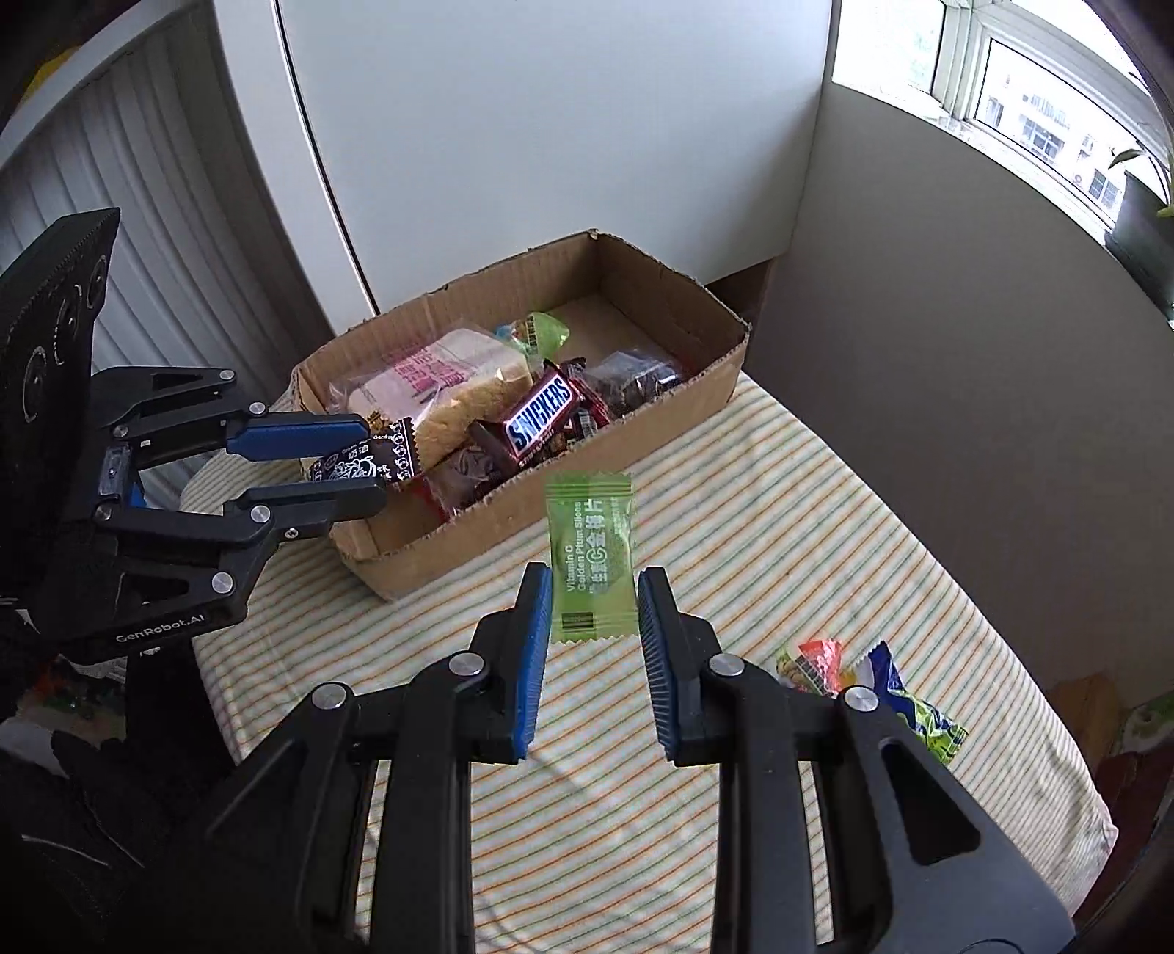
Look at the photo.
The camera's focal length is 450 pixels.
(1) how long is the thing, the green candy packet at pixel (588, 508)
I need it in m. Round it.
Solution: 0.05 m
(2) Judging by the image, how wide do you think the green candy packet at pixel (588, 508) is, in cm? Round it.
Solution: 2 cm
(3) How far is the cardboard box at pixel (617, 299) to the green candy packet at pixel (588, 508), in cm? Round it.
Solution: 26 cm
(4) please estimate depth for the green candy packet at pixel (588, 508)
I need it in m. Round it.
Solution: 0.13 m
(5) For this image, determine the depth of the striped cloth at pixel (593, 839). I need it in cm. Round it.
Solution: 16 cm
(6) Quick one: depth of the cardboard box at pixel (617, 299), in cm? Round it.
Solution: 35 cm
